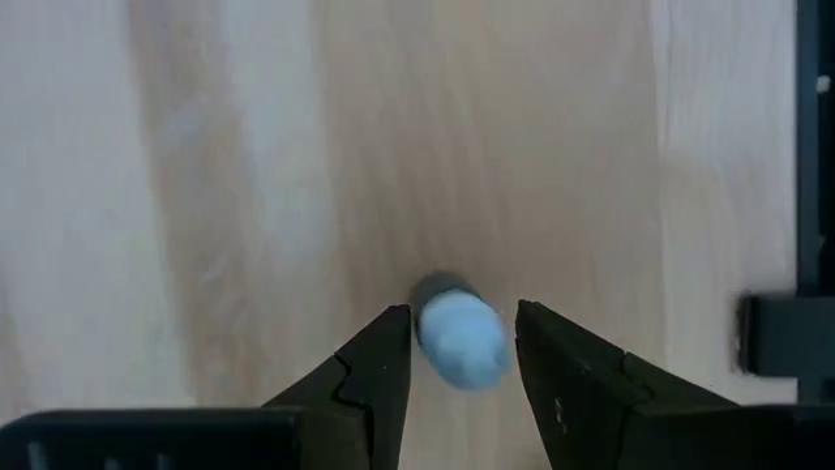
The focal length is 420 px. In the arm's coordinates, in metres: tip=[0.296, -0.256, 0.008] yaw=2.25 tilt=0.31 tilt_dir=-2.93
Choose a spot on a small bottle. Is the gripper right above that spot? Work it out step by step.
Small bottle: pixel (459, 334)
Going straight down, the gripper lands at: (460, 312)
Offset right in the image ≈ -0.003 m
Offset up in the image ≈ -0.002 m
Image right, in the arm's axes = (cos(yaw), sin(yaw)) = (cos(2.25), sin(2.25)) = (-0.628, 0.778)
Image up, in the arm's axes = (-sin(yaw), cos(yaw)) = (-0.778, -0.628)
Move = offset right × image right + offset up × image up = -0.003 × (-0.628, 0.778) + (-0.002) × (-0.778, -0.628) = (0.003, -0.001) m
New position = tip + move = (0.296, -0.256) + (0.003, -0.001) = (0.299, -0.257) m
Length of the move = √(0.003² + (-0.001)²) = 0.003 m
Lined up (within 0.02 m)? 0.003 < 0.02, so yes
